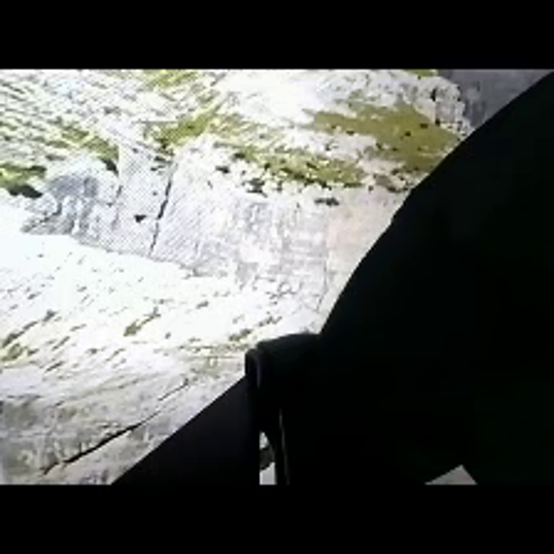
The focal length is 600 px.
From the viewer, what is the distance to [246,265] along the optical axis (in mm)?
300

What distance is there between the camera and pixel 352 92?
0.967 ft

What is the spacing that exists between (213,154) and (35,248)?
0.093m

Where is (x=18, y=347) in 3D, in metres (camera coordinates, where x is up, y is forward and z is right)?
(-0.028, 0.282, -0.114)

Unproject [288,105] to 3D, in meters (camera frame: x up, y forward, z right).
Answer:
(0.089, 0.288, 0.015)

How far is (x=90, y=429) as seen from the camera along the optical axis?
11.88 inches

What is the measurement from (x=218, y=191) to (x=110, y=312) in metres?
0.079

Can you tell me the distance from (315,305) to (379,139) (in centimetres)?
9.1

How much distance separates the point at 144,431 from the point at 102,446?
2.2 cm

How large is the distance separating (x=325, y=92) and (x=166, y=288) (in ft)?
0.405

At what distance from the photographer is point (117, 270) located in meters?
0.284

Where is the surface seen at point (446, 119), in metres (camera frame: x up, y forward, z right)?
(0.087, 0.309, 0.098)

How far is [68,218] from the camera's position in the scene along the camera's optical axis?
27.3 centimetres

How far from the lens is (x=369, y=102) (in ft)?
0.977

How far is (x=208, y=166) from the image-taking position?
0.282m

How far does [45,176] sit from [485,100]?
0.225 m

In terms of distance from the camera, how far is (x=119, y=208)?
277mm

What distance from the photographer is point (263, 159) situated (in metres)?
0.288
